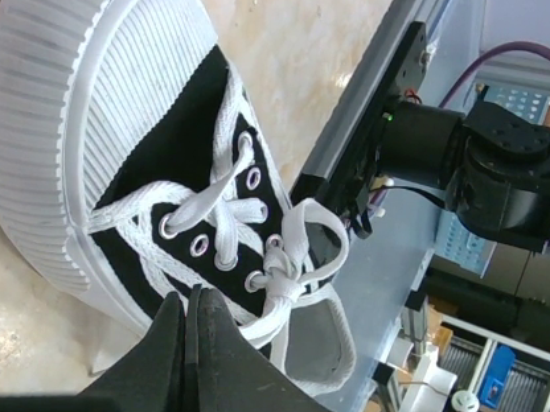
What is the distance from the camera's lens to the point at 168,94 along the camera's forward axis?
17.2 cm

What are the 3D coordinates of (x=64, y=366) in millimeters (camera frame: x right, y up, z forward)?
(-89, -68, 230)

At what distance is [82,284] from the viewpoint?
18.8cm

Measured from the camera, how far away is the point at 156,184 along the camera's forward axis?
0.580ft

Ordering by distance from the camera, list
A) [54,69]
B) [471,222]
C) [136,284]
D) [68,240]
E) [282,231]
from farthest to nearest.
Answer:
1. [471,222]
2. [282,231]
3. [136,284]
4. [68,240]
5. [54,69]

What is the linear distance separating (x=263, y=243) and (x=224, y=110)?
56 mm

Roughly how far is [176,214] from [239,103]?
0.045 metres

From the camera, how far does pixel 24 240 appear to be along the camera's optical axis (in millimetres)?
172

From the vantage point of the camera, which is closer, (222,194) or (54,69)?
(54,69)

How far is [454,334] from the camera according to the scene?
3.731 m

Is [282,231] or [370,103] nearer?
[282,231]

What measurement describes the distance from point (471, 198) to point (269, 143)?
175mm

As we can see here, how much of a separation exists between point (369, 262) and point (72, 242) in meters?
0.496

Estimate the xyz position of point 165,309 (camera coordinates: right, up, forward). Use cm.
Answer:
(-2.4, -2.3, 12.5)

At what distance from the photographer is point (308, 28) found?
343mm

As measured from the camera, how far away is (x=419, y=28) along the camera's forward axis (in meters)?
0.507

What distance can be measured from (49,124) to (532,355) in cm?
380.5

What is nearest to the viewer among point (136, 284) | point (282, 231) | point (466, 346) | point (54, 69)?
point (54, 69)

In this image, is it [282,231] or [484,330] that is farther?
[484,330]

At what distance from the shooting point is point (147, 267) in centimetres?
18.7

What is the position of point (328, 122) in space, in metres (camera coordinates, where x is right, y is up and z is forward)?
(0.038, 0.061, 0.433)

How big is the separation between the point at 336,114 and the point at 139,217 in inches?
11.31

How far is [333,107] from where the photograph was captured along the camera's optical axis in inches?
16.47
